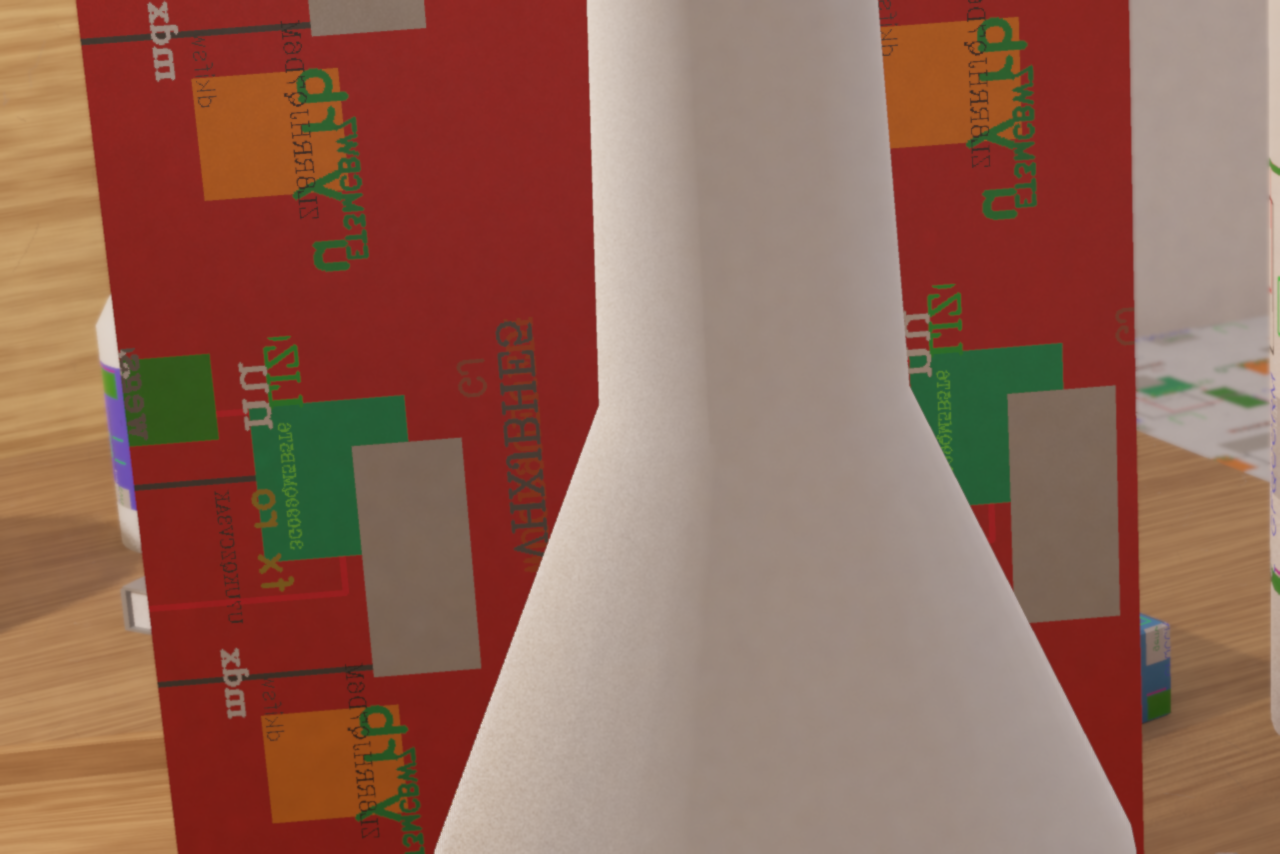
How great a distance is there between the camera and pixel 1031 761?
1.001ft

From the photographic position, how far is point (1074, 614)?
62.2 cm

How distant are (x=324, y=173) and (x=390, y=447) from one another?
0.06m

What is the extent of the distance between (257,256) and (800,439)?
308 mm

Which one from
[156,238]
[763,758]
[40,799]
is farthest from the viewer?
[40,799]

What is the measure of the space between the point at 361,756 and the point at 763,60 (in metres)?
0.36

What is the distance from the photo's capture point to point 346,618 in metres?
0.61

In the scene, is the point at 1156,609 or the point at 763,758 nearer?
the point at 763,758

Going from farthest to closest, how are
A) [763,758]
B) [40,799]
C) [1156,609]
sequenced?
[1156,609]
[40,799]
[763,758]

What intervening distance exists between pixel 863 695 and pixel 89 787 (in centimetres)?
55.5

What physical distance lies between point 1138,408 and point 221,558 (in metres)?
2.89

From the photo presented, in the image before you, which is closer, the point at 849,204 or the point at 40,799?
the point at 849,204

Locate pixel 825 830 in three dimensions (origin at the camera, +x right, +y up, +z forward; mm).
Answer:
(18, -39, 293)

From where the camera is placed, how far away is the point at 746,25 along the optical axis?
28.7 cm

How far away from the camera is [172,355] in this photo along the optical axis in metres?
0.59

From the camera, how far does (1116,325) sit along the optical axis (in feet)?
1.98

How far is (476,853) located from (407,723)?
31.0 cm

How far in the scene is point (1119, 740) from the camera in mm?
630

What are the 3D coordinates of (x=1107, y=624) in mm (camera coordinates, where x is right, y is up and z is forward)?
(96, -41, 623)

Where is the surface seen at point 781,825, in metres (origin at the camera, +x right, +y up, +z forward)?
(0.014, -0.039, 0.293)

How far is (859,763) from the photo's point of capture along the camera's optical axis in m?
0.29

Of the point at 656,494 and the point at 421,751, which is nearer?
the point at 656,494

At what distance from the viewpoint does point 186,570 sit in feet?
1.99
